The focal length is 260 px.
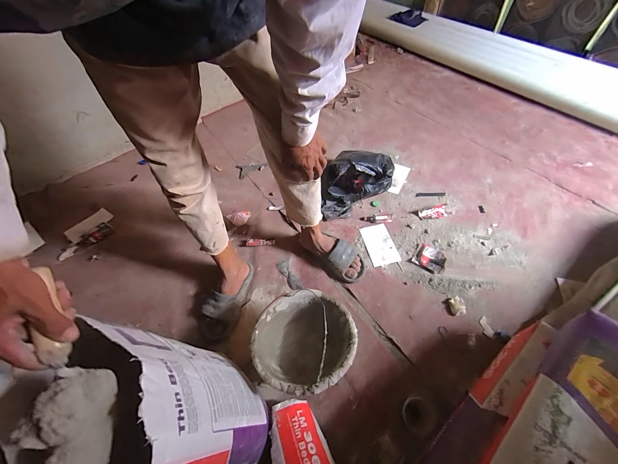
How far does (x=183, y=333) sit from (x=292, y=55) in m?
0.858

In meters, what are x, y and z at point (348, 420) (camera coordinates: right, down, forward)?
(0.104, 0.493, 0.684)

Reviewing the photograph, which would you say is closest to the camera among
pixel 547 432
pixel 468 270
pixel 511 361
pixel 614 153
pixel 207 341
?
pixel 547 432

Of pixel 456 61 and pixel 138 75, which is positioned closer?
pixel 138 75

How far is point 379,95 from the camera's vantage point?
63.80 inches

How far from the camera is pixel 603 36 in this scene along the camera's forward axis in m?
1.418

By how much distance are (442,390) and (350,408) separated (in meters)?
0.250

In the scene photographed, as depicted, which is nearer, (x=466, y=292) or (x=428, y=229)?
(x=466, y=292)

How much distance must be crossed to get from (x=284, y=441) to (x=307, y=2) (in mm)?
800

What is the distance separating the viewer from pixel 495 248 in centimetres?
95.9

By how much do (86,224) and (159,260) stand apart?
415 mm

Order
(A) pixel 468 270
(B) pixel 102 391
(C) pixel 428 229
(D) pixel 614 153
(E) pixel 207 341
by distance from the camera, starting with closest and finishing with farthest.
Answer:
(B) pixel 102 391, (E) pixel 207 341, (A) pixel 468 270, (C) pixel 428 229, (D) pixel 614 153

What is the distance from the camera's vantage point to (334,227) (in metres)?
1.065

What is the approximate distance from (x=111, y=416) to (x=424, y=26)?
2.712 m

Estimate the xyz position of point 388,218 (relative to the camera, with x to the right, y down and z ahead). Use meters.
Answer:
(0.327, -0.054, 1.069)

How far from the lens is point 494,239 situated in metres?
0.981

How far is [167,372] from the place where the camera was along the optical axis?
0.394m

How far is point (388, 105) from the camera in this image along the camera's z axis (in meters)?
1.578

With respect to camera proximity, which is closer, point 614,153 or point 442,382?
point 442,382

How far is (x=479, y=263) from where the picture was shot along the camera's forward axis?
932mm

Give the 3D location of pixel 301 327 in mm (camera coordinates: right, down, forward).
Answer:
(-21, 272, 741)

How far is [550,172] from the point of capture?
116.9 cm

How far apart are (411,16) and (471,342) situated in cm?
242.2
